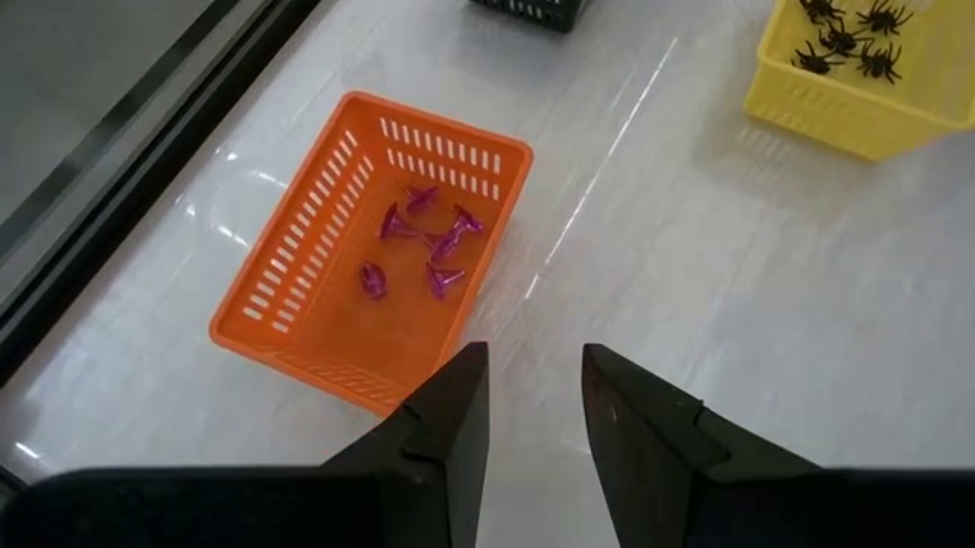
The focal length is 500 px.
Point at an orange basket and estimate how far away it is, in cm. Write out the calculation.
Pixel: (363, 347)
Opposite edges: (311, 384), (429, 114)
Size in pixels = sqrt((429 - 311)^2 + (384 - 114)^2) = 295 px
True size ≈ 15.1 cm
Depth = focal length * true size / size in pixels = 500 * 15.1 / 295 = 25.6 cm
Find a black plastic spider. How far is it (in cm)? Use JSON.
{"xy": [878, 61], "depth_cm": 32.4}
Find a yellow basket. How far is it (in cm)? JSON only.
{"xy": [869, 116], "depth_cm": 26.9}
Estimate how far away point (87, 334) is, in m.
0.299
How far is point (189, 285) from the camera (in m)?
0.305
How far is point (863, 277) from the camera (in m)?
0.284
